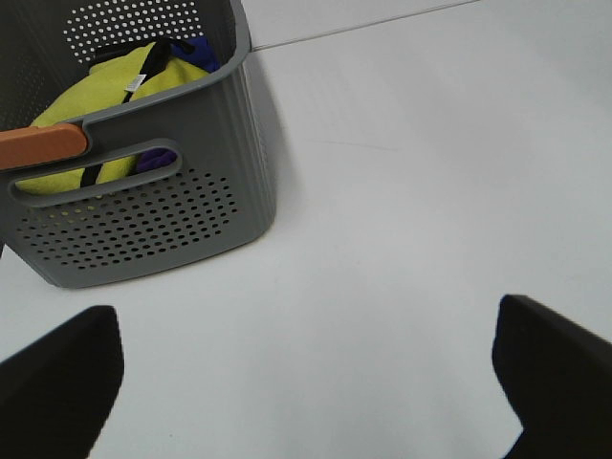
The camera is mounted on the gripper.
Looking through the camera, the grey perforated basket at <144, 191> is about 35.1 centimetres away.
Of the surface at <474, 295> and the surface at <375, 427>, the one sitting further away is the surface at <474, 295>.
The surface at <348, 175> is at a depth of 48.8 centimetres.
The segment joining the surface at <464, 109> and the grey perforated basket at <144, 191> has a length of 36.3 centimetres.
The distance from the surface at <46, 190> to the surface at <375, 427> is 28.5 centimetres.
Relative to the camera, the surface at <345, 307> sits at a depth of 39.1 centimetres.
The photo places the surface at <368, 402> at a depth of 34.2 centimetres.
Seen from the camera, the surface at <46, 190> lies at a depth of 33.9 centimetres.
